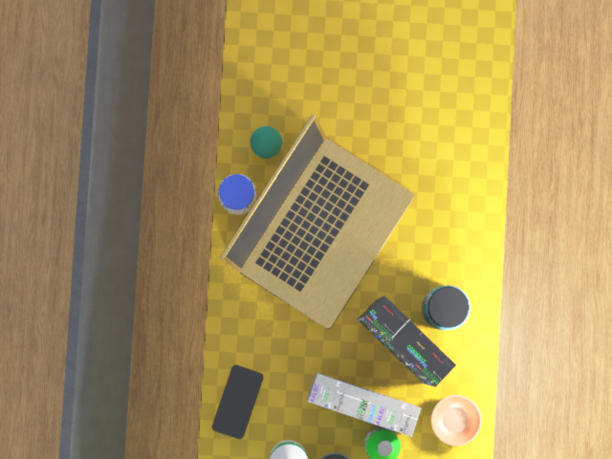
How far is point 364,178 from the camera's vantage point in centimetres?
339.6

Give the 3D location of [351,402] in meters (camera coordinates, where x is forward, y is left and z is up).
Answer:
(3.217, -0.089, -0.337)

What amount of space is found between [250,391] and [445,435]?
1.338ft

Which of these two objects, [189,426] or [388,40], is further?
[189,426]

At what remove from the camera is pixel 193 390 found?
429.5cm

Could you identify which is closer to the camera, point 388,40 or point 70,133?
point 388,40

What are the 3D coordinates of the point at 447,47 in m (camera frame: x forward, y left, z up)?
(3.430, -0.293, 0.379)

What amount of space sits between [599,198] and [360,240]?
1170 millimetres

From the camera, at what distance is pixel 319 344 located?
133.19 inches

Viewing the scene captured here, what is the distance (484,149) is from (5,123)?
1486 millimetres

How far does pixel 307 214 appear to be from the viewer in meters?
3.389

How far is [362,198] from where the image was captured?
11.132ft

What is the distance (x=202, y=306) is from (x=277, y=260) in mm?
963

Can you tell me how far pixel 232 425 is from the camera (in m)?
3.361

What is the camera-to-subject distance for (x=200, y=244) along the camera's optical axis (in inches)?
170.16

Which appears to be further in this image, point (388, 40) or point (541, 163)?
point (541, 163)

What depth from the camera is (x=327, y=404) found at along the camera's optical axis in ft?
10.550
